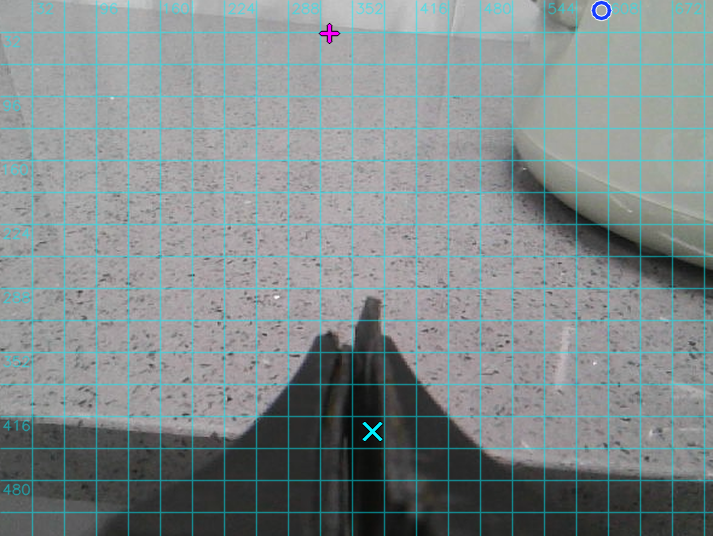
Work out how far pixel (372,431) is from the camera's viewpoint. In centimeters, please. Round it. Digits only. 10
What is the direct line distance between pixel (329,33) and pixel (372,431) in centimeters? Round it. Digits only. 68
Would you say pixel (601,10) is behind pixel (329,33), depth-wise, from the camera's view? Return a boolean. false
